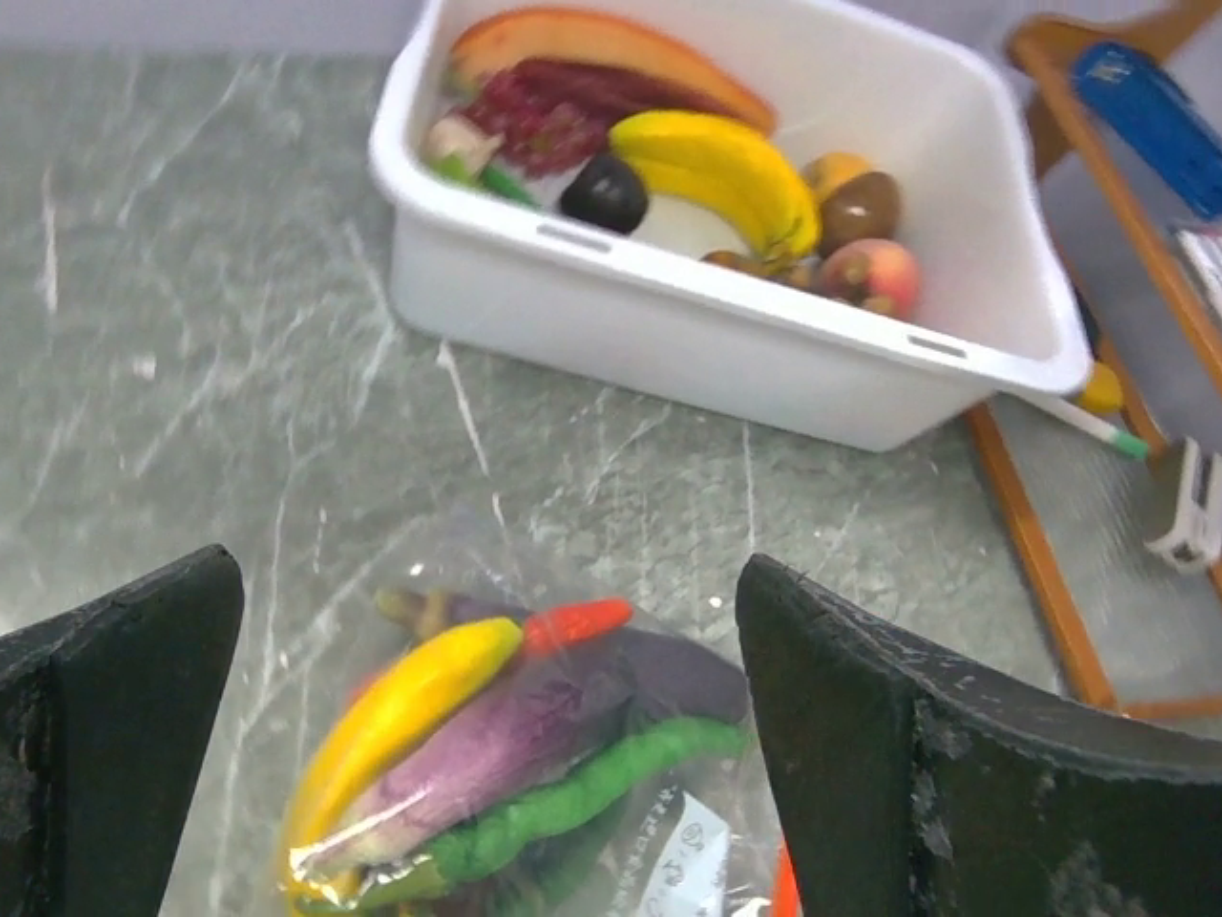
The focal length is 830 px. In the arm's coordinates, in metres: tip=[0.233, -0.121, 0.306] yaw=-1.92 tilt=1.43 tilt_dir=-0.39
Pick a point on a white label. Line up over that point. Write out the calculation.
White label: at (692, 860)
Going straight down, the gripper lands at: (364, 773)
Gap right in the image ≈ 0.155 m
Gap up in the image ≈ -0.025 m
Image right, in the arm's axes = (cos(yaw), sin(yaw)) = (cos(-1.92), sin(-1.92)) = (-0.342, -0.940)
Image up, in the arm's axes = (-sin(yaw), cos(yaw)) = (0.940, -0.342)
Move = gap right * image right + gap up * image up = 0.155 * (-0.342, -0.940) + (-0.025) * (0.940, -0.342) = (-0.077, -0.137) m
Target = tip + move = (0.233, -0.121) + (-0.077, -0.137) = (0.156, -0.258) m
Length of the move = sqrt((-0.077)^2 + (-0.137)^2) = 0.157 m
Lined up before the move (within 0.02 m)? 0.157 >= 0.02, so no
